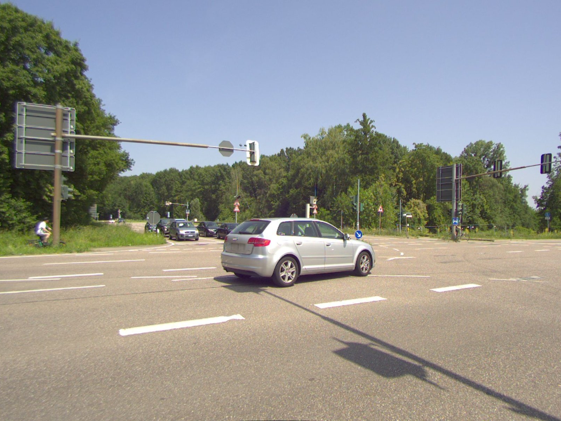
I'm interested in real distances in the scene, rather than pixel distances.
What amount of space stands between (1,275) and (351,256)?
27.2 ft

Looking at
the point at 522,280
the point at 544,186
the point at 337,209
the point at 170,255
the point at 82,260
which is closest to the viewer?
the point at 522,280

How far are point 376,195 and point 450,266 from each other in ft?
141

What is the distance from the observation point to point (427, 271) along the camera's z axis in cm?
924

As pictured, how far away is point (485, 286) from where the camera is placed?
7.34 metres

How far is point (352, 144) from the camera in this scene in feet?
223

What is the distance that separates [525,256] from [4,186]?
97.7 ft

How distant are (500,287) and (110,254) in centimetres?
1309

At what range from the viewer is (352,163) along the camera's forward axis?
70434mm

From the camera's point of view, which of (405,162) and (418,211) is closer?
(418,211)

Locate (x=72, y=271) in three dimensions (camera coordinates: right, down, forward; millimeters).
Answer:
(-5451, 1524, 9023)

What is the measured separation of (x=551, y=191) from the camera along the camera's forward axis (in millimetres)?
69624

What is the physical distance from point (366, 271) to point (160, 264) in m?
6.21

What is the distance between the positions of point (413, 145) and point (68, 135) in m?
72.4

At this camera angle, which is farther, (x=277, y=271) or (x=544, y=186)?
(x=544, y=186)

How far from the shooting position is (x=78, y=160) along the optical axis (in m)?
28.0

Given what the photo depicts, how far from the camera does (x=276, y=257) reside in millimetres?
6816

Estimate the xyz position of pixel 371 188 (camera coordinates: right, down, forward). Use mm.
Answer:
(13723, -3085, 51831)

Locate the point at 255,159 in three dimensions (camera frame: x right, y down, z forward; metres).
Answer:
(-1.55, -3.01, 21.26)

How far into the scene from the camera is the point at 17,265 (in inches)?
390

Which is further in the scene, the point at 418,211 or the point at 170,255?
the point at 418,211

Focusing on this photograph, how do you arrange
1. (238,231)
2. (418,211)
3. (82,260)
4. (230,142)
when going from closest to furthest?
(238,231)
(82,260)
(230,142)
(418,211)

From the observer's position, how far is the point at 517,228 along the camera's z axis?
5350 centimetres
